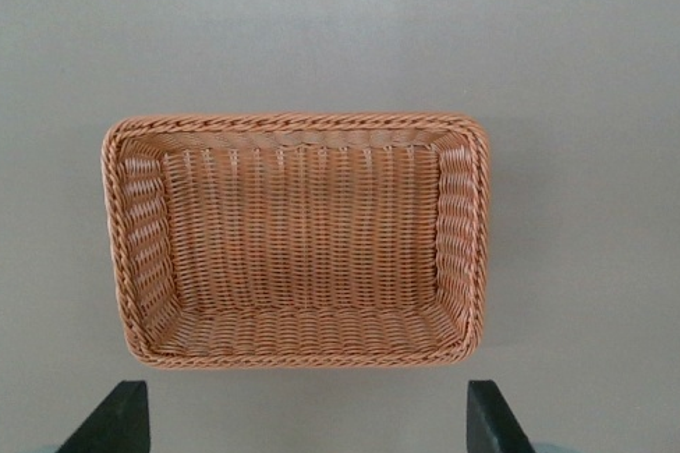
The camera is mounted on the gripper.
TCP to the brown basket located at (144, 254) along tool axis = 0.35 metres
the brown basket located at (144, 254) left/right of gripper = left
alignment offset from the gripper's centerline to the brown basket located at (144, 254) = left by 0.18 metres, down by 0.03 metres
